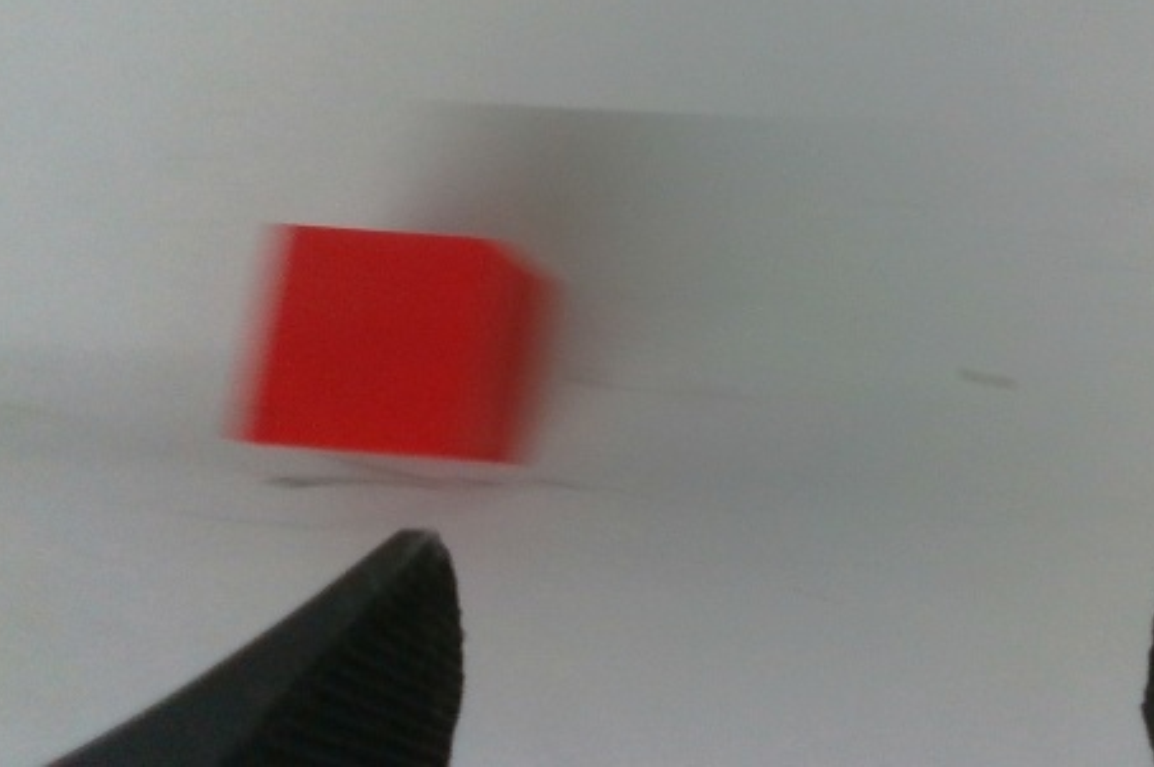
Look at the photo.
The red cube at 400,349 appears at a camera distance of 9.4 inches.
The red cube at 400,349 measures 1.8 inches across.
